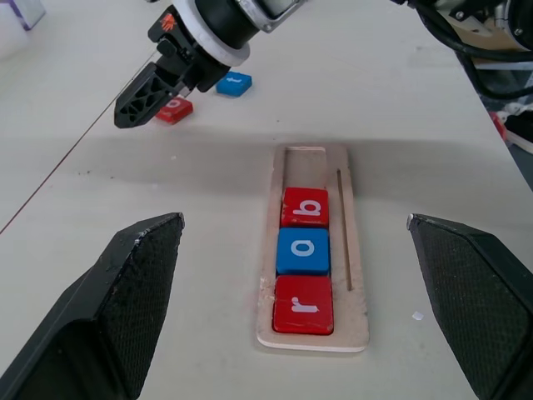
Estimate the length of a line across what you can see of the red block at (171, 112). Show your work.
True size ≈ 3.4 cm
Opposite edges: (161, 120), (189, 101)
Size in the image = √((189 − 161)² + (120 − 101)²) = 34 px
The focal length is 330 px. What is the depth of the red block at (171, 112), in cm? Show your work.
Depth = focal length × true size / size in the image = 330 × 3.4 / 34 = 33.0 cm
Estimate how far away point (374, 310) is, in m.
0.182
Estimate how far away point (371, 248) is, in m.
0.210
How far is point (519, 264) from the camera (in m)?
0.067
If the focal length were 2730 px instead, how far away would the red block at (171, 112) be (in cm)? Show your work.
Depth = focal length × true size / size in the image = 2730 × 3.4 / 34 = 273.0 cm
